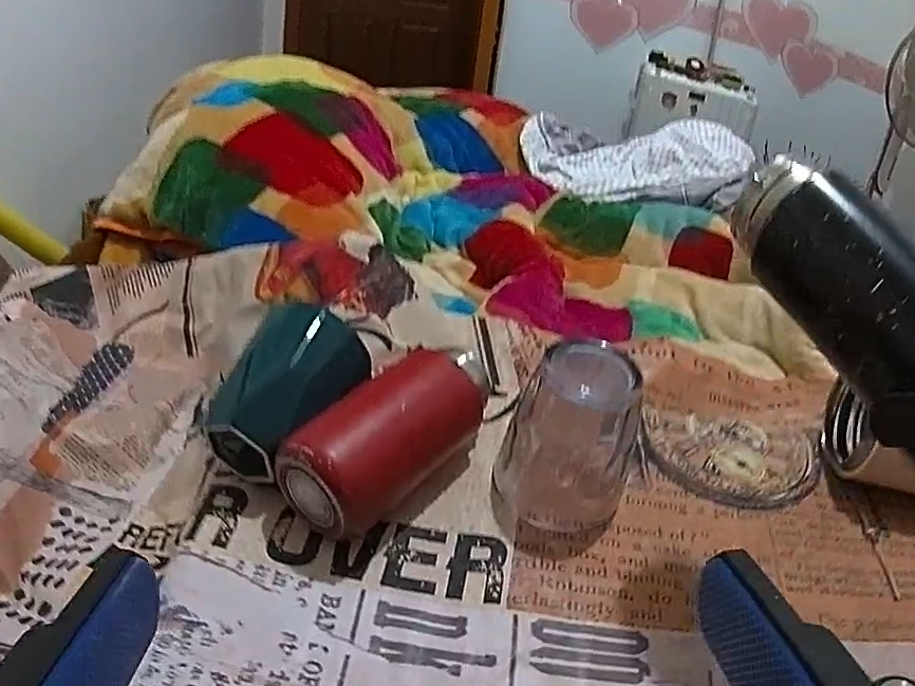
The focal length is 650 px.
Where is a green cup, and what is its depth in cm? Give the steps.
Pixel: (285, 379)
Endpoints: (214, 446), (342, 319)
Span in pixels = sqrt((342 - 214)**2 + (446 - 319)**2) = 180 px
True span ~ 9.9 cm
Distance from the camera = focal length * true span / span in pixels = 650 * 9.9 / 180 = 35.8 cm
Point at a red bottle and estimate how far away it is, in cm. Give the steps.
Pixel: (380, 432)
Endpoints: (362, 383), (432, 479)
Span in pixels = sqrt((432 - 362)**2 + (479 - 383)**2) = 119 px
True span ~ 6.1 cm
Distance from the camera = focal length * true span / span in pixels = 650 * 6.1 / 119 = 33.3 cm
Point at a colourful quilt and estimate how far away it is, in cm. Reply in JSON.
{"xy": [386, 179], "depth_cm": 85.0}
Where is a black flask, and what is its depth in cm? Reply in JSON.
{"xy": [872, 295], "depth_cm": 19.5}
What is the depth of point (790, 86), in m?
1.822
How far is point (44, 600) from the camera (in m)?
0.351
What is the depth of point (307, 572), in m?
0.306
